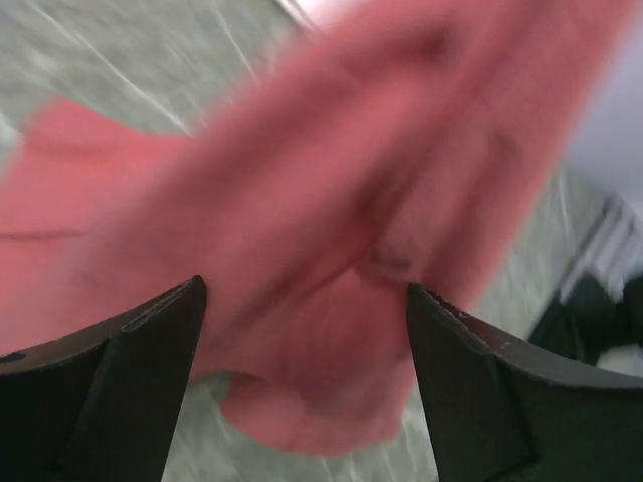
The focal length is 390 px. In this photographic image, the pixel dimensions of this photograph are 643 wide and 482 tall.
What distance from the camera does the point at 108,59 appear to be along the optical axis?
0.38 metres

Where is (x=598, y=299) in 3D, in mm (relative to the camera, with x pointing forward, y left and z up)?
(506, -362, -73)

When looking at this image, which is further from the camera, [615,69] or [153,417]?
[615,69]

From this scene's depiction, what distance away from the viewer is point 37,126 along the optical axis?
326 mm

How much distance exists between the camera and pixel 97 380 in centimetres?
8.0

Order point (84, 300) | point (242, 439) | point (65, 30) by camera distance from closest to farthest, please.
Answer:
point (84, 300) → point (242, 439) → point (65, 30)

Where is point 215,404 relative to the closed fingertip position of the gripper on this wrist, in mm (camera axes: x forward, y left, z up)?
(149, 74, -105)

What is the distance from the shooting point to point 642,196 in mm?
618

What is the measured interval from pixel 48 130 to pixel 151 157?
0.08 meters

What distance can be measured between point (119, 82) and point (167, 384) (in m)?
0.36

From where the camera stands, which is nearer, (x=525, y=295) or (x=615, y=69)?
(x=525, y=295)

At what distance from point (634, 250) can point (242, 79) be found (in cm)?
64.4

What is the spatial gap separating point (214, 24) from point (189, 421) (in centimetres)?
41.9

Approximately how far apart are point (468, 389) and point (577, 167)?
71.1 centimetres

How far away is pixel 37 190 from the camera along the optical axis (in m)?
0.31

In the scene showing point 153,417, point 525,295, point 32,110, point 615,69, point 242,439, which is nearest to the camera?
point 153,417

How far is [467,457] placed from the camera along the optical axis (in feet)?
0.29

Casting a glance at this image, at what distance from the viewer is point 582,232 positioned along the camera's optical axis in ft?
1.91

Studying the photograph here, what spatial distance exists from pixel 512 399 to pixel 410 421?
32.2cm

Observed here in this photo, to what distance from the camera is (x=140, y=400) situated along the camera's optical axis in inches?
3.86

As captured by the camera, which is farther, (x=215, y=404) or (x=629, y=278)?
(x=629, y=278)

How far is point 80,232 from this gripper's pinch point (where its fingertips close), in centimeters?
23.9

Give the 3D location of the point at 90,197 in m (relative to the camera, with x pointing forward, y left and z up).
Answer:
(0.321, 0.188, 0.038)

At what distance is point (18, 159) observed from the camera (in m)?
0.31

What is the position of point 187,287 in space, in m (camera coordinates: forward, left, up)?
(0.134, 0.045, -0.015)

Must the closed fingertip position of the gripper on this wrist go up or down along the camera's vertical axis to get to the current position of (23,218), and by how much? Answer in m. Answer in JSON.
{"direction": "up", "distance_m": 0.037}

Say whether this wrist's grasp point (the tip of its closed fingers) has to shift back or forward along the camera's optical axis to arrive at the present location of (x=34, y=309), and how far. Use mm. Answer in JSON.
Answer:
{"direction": "forward", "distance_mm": 125}
